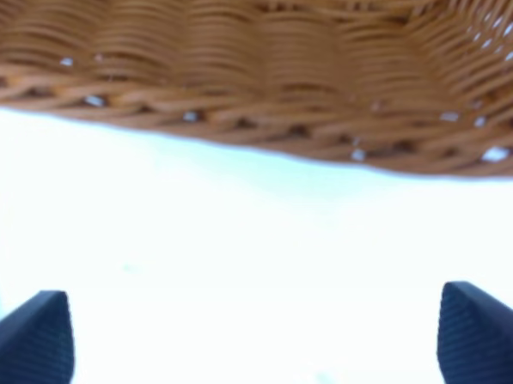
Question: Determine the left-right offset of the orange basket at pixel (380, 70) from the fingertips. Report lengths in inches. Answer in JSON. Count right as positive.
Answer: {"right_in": 1.8}

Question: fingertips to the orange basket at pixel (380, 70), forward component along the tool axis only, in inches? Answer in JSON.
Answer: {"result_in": 3.2}

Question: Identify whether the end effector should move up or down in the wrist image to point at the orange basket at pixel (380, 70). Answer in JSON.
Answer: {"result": "up"}

